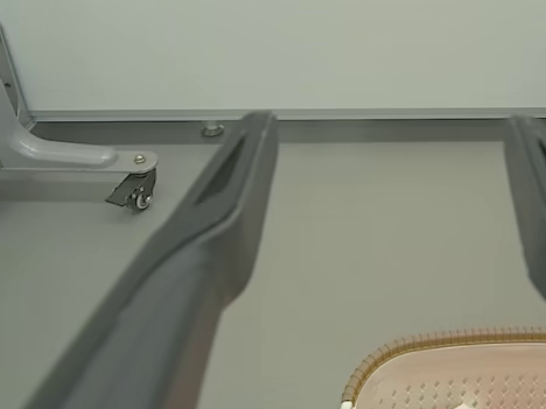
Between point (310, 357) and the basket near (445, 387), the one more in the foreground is the basket near (445, 387).
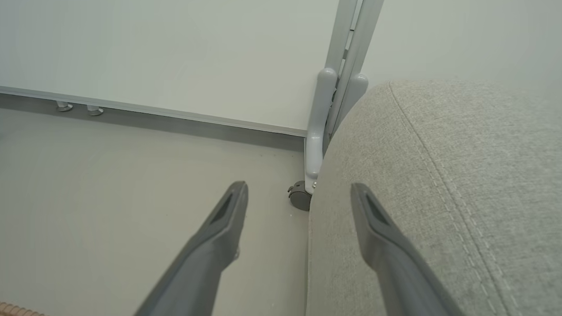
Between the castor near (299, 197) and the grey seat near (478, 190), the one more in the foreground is the grey seat.
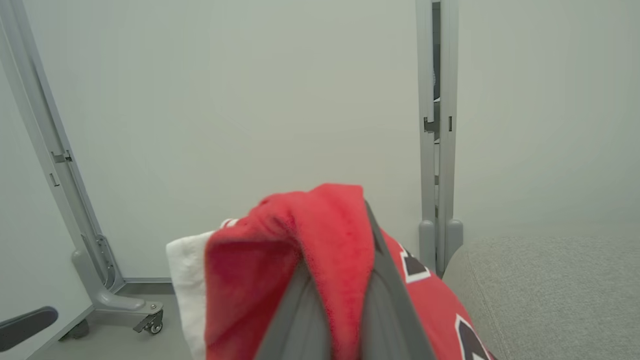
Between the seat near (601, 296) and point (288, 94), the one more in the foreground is the seat near (601, 296).
